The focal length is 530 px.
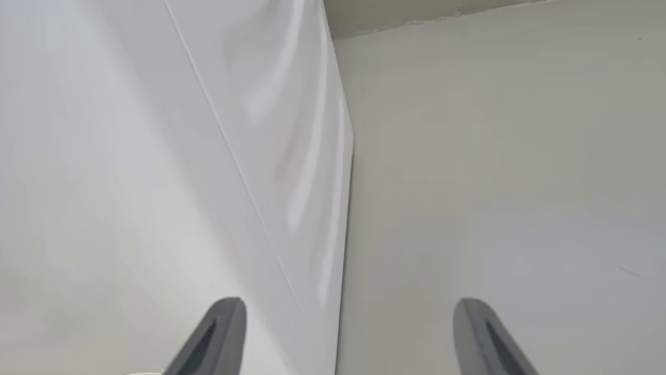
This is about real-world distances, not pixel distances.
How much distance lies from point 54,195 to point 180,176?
0.07 m

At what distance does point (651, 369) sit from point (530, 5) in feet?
2.07

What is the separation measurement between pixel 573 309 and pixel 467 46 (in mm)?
481

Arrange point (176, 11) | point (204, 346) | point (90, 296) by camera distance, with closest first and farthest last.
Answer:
point (204, 346) → point (176, 11) → point (90, 296)

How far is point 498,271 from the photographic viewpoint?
50.6cm

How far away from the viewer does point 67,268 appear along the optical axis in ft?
0.93

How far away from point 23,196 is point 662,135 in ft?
2.01

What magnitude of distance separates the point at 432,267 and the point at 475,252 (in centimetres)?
4.6

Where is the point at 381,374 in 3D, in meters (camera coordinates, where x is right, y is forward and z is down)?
(0.043, 0.457, 0.165)

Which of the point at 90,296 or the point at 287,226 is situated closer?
the point at 90,296

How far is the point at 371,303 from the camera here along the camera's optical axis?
51.5cm

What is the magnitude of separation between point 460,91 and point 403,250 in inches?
11.28

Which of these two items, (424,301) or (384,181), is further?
(384,181)

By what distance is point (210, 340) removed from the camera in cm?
8.9

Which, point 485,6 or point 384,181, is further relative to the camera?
point 485,6

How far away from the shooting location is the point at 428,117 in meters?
0.71

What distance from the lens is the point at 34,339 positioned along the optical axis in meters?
0.34

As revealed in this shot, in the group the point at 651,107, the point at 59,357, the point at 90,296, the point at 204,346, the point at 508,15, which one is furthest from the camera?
the point at 508,15

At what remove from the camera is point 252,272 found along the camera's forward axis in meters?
0.30

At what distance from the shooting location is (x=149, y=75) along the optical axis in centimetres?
21.8

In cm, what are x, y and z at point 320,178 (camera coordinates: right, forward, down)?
(-1.2, 47.4, -0.9)

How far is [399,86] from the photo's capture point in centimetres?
78.2

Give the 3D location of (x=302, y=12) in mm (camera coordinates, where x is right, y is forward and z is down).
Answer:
(-27, 488, -159)
